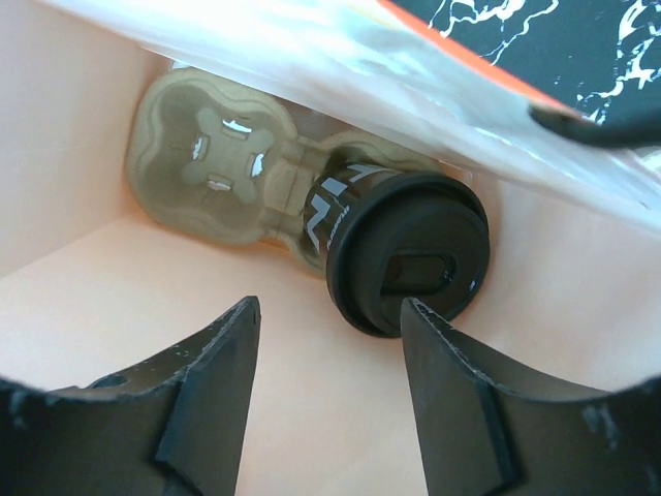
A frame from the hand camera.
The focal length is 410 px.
- distance, fingertips to the dark round lid: 2.4 in
